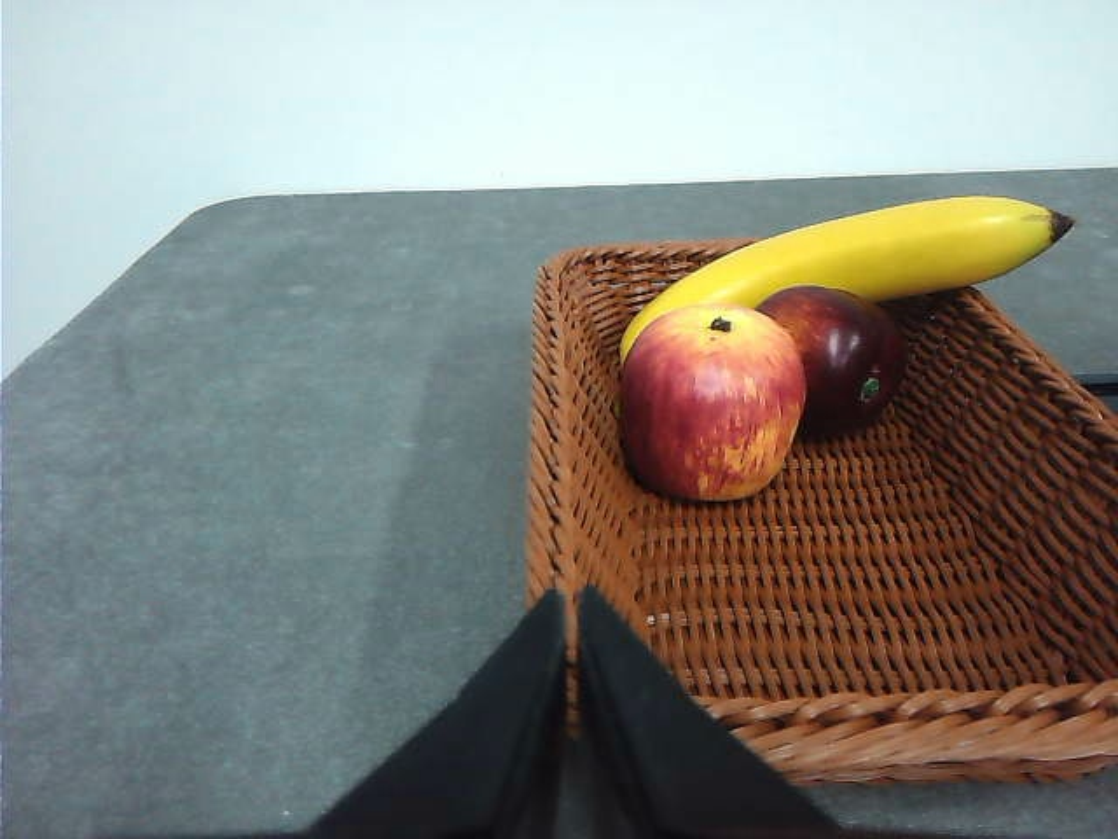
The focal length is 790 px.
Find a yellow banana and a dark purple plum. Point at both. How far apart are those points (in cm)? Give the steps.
Yellow banana: at (858, 256), depth ≈ 34.9 cm
Dark purple plum: at (842, 357), depth ≈ 32.2 cm
Offset across the image ≈ 4.9 cm
Depth offset = 34.9 - 32.2 = 2.7 cm
Total distance = sqrt(offset across the image^2 + depth offset^2) = sqrt(4.9^2 + 2.7^2) = 5.6 cm
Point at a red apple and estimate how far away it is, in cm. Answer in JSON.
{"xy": [710, 404], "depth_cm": 27.8}
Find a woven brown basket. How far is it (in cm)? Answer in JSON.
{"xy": [839, 577], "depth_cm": 28.4}
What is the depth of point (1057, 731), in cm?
17.5
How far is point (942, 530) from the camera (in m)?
0.303
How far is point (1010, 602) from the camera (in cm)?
27.2
